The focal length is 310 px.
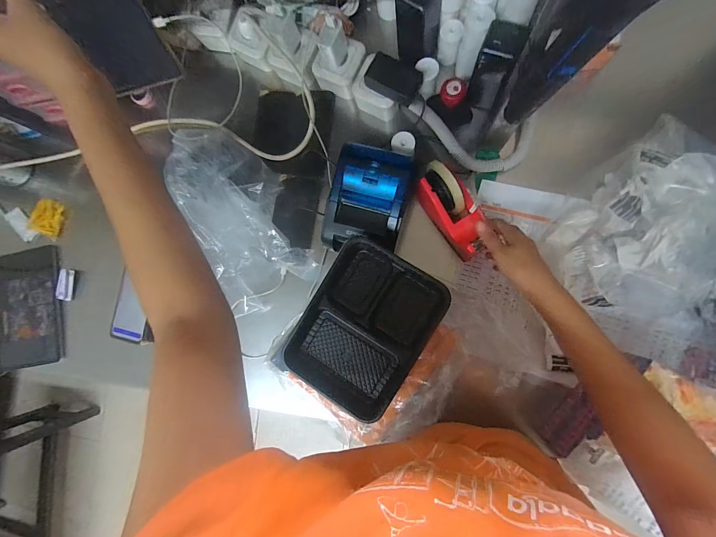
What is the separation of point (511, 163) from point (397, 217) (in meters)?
0.222

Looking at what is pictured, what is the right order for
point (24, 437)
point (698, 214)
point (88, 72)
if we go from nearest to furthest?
1. point (88, 72)
2. point (698, 214)
3. point (24, 437)

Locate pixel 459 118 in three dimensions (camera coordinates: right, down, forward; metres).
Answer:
(0.179, -0.264, 0.551)

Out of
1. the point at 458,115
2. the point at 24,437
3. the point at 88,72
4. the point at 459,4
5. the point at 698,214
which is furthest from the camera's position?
the point at 24,437

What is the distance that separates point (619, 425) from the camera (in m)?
0.309

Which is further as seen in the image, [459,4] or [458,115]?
[458,115]

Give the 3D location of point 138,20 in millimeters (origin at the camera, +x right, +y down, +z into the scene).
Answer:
(-346, -390, 492)

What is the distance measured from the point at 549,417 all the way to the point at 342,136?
2.009 feet

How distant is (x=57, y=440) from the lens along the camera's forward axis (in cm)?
130.8

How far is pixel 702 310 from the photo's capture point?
432mm

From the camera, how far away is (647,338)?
1.574 feet

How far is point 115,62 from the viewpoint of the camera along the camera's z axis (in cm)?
46.1

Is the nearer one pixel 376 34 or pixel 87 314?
pixel 376 34

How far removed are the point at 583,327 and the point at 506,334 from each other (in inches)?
8.14

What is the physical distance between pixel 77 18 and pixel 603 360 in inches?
29.29

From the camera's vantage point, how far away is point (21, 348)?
69.3cm

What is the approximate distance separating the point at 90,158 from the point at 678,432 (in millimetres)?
580

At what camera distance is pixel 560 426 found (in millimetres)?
474

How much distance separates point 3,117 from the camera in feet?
2.186

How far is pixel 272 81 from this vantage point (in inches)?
25.31

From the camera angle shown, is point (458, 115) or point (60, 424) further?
point (60, 424)

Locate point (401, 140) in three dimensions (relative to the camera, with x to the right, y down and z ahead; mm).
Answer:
(71, -211, 514)

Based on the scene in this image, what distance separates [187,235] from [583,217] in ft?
1.795
